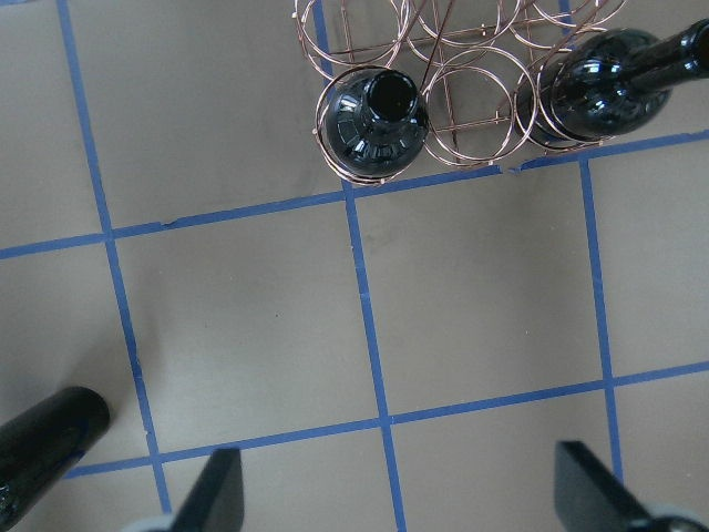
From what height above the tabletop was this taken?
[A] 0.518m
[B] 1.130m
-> A
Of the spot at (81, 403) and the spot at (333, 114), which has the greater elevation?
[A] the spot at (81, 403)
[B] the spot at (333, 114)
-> B
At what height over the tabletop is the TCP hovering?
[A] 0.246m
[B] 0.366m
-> B
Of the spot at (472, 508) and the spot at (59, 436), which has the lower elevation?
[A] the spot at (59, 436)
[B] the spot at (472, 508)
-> B
